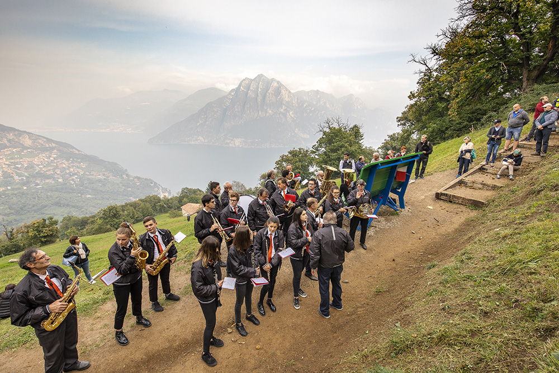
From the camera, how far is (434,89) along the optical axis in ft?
85.5

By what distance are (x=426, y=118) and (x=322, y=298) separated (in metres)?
30.2

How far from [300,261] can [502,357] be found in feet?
11.2

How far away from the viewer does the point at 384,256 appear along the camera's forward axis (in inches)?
279

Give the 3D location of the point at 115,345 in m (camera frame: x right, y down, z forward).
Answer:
(-3.29, 3.19, 4.62)

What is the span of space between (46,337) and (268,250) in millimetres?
3819

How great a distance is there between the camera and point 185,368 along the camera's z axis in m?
4.07

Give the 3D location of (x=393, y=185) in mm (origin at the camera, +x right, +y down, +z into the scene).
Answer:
(4734, -23, 9508)

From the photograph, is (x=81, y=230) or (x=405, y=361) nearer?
(x=405, y=361)

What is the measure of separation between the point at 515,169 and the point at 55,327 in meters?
14.2

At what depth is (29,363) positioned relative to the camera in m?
4.34

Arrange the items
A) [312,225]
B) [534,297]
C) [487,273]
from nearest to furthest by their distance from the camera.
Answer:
1. [534,297]
2. [487,273]
3. [312,225]

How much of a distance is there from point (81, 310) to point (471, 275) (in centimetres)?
861

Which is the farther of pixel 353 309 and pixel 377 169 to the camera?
pixel 377 169

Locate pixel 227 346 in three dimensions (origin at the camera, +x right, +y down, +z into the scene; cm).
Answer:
(-101, 311, 445)

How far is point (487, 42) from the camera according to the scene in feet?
58.3

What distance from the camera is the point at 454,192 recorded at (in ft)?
31.0

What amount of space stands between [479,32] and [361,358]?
24411 millimetres

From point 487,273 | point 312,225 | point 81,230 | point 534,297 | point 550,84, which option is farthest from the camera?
point 81,230

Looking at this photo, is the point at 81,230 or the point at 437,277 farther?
the point at 81,230

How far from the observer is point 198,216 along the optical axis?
6.00 meters

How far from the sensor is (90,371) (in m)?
4.12

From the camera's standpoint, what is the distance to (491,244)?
4648 mm
